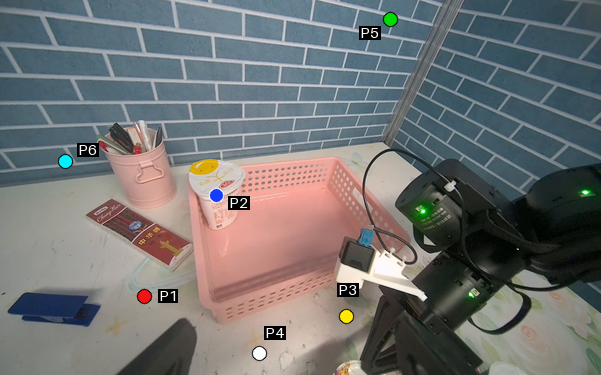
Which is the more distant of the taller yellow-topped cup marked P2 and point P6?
point P6
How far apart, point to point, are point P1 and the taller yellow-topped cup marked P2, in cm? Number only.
17.2
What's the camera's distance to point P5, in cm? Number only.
54.3
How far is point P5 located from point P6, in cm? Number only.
82.5
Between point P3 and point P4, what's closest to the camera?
point P4
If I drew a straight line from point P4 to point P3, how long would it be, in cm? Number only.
14.2
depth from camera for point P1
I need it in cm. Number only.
30.9
